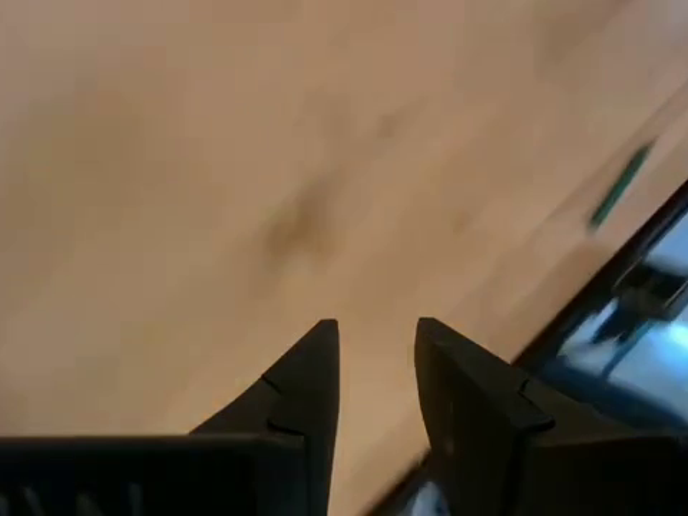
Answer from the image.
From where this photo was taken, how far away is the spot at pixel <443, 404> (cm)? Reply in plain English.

About 8.2 centimeters.

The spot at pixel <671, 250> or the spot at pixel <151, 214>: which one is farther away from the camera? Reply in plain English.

The spot at pixel <671, 250> is farther.

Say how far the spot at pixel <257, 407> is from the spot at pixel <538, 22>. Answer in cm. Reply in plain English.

~32.0 centimeters

